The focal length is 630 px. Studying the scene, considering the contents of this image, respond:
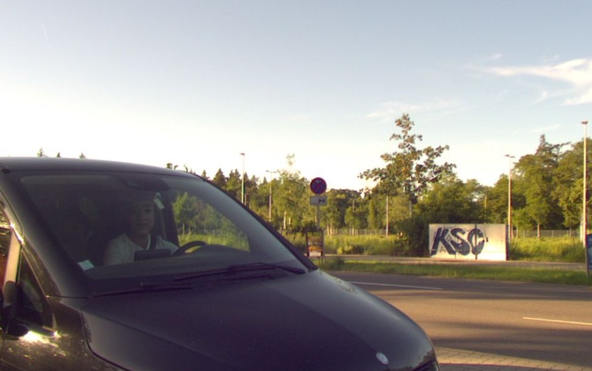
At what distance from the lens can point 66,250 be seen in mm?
4064

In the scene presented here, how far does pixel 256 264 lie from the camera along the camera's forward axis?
3.47 m

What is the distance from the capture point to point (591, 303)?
1159cm

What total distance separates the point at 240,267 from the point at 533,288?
534 inches

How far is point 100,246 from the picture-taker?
3985 mm

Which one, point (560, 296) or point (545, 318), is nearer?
point (545, 318)

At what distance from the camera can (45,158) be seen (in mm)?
3820

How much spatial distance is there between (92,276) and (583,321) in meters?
7.81

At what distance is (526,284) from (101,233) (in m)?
14.2

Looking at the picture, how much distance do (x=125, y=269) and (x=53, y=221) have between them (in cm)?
101

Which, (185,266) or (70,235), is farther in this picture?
(70,235)

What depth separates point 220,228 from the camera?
153 inches

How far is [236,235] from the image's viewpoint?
3.83 m

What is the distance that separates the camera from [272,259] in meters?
3.69

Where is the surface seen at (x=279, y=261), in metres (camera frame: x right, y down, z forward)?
(-0.10, 0.44, 3.72)

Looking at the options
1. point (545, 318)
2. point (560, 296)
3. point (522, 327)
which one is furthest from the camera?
point (560, 296)

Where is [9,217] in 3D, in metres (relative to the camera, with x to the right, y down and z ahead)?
(-1.35, 0.15, 2.88)

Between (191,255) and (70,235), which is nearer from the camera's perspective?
(191,255)

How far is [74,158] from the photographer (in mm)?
3867

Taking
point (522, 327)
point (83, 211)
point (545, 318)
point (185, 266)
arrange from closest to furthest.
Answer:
point (185, 266), point (83, 211), point (522, 327), point (545, 318)

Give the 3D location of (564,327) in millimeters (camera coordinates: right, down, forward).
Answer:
(3632, 1876, 8703)

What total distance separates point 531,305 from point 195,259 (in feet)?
31.7

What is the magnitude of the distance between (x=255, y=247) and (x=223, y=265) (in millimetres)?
583
